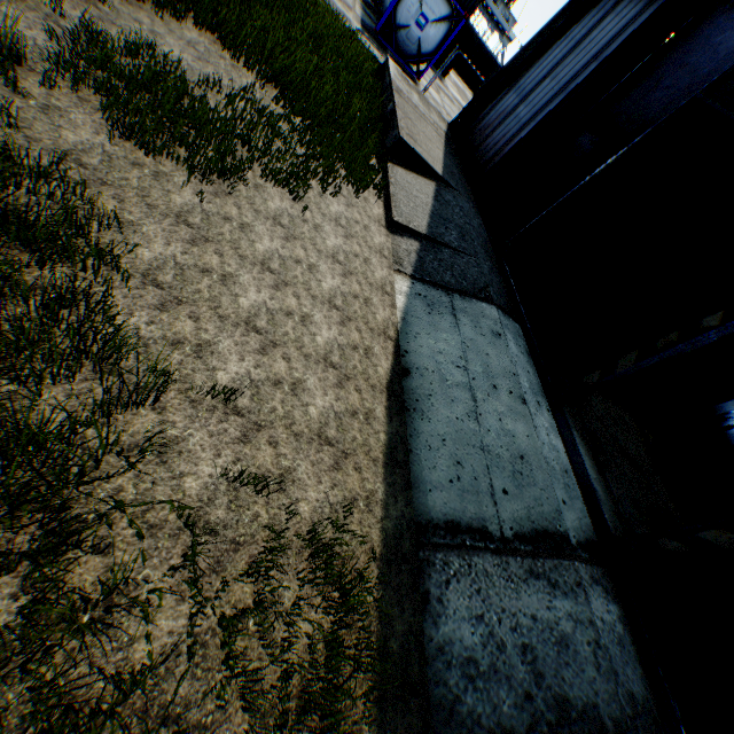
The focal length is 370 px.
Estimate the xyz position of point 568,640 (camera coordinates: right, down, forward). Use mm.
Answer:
(2159, 2935, 3938)

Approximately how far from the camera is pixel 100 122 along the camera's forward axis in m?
3.92

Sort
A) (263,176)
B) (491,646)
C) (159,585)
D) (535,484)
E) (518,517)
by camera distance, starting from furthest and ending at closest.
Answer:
(263,176), (535,484), (518,517), (491,646), (159,585)

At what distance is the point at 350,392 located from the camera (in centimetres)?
440

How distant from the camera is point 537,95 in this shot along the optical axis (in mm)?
11016

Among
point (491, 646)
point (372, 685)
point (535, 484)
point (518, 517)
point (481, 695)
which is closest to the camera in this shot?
point (372, 685)

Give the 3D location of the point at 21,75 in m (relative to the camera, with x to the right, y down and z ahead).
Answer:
(-3.36, -2.83, 3.56)

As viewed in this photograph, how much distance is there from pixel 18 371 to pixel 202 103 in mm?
4753

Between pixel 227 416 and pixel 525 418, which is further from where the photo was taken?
pixel 525 418

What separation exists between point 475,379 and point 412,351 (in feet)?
3.69

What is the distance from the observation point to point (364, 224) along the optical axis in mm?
6855

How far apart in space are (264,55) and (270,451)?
7.38 meters

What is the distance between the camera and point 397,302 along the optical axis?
6215 millimetres

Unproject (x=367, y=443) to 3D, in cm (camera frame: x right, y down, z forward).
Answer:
(1, 87, 418)

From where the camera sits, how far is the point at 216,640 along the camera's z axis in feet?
7.93

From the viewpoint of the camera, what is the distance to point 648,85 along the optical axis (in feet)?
28.2

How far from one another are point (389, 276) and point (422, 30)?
670 inches

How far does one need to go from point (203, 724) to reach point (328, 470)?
1.92m

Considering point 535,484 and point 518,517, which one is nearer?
point 518,517

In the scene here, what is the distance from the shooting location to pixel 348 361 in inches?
183

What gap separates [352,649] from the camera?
2959 millimetres

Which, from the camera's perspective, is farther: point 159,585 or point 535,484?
point 535,484

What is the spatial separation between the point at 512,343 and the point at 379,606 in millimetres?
5178
